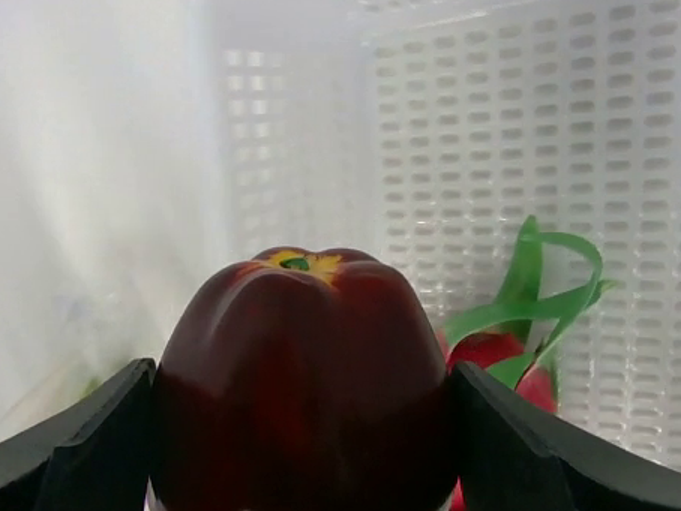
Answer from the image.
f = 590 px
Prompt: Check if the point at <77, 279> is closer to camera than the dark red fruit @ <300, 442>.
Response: No

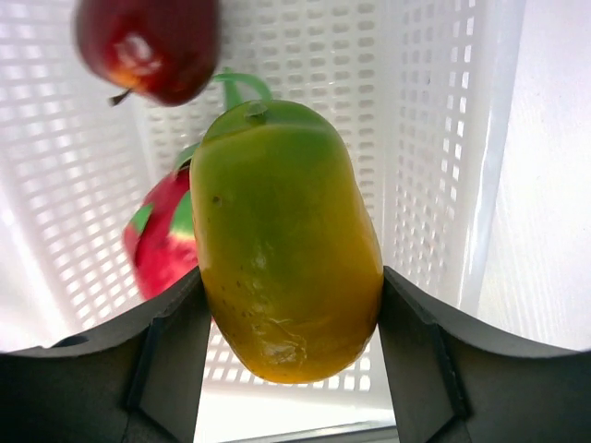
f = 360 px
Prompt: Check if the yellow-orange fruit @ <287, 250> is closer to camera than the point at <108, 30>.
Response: Yes

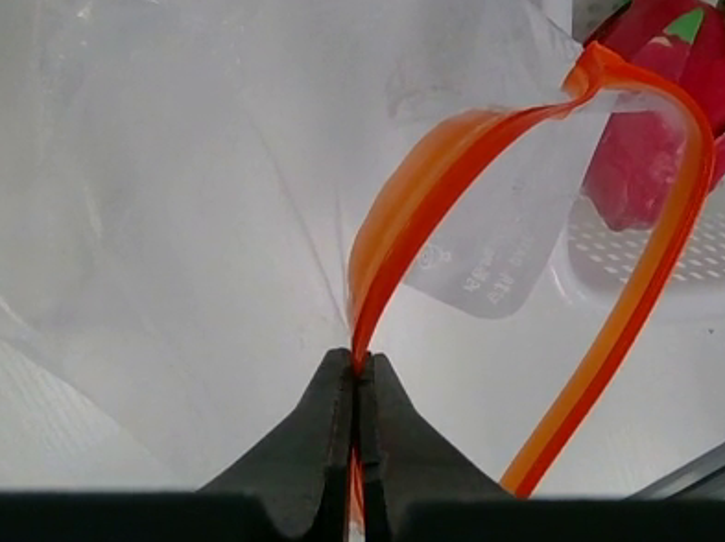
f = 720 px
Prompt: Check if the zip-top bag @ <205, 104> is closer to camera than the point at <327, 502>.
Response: No

